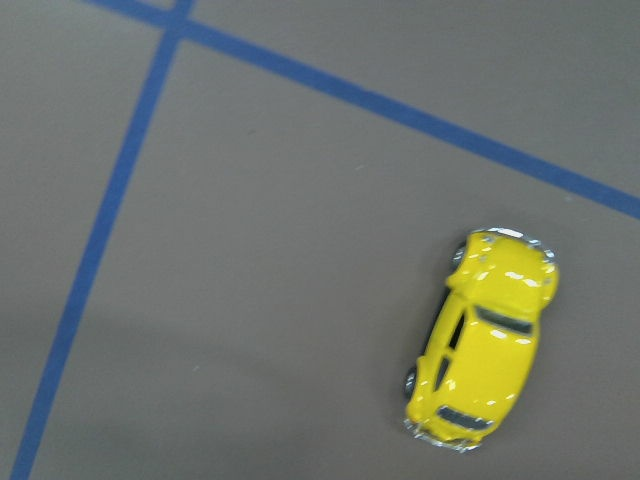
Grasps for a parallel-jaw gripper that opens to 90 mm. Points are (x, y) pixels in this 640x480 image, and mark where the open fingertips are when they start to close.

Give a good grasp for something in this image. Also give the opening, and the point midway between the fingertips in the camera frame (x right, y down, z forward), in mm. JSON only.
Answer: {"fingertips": [[414, 315], [533, 368]], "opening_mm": 69, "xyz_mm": [81, 53, 244]}

